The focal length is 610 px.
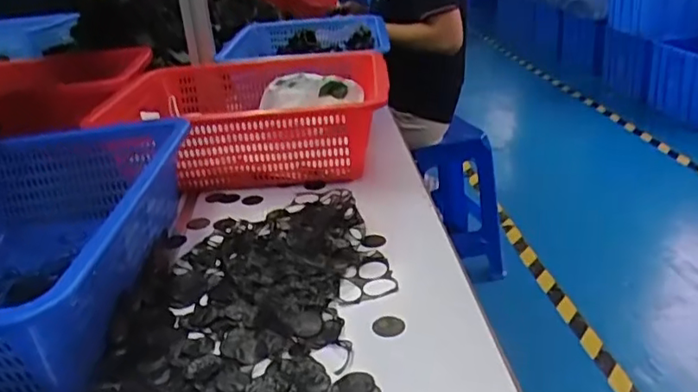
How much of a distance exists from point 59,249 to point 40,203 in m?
0.070

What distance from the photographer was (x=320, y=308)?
548 mm

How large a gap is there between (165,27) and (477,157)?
965mm

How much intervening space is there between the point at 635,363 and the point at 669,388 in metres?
0.096

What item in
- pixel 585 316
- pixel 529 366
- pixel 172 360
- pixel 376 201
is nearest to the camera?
pixel 172 360

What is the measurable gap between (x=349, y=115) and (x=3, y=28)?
1.113m

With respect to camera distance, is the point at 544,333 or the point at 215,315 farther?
the point at 544,333

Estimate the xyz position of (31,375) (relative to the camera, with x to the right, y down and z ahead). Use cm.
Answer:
(-22.7, 12.8, 43.6)

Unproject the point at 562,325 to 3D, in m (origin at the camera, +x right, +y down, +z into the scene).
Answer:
(0.566, 0.344, 1.616)

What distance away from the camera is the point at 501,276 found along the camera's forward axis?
6.003ft

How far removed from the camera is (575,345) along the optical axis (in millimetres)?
1540

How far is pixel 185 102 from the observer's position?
0.986m

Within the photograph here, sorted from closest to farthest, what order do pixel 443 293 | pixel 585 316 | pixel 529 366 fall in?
pixel 443 293 → pixel 529 366 → pixel 585 316

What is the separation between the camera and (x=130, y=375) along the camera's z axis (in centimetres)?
50.0

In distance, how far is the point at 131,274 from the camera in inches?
22.65

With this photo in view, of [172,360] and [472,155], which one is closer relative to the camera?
[172,360]

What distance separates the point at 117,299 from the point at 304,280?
0.561ft

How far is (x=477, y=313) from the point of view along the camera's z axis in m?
0.547

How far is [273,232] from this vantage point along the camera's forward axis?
692mm

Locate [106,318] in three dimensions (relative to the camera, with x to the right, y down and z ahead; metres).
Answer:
(-0.209, 0.105, 0.526)

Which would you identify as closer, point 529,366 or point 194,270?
point 194,270

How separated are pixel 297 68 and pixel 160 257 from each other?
40.6cm

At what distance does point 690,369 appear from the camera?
58.12 inches
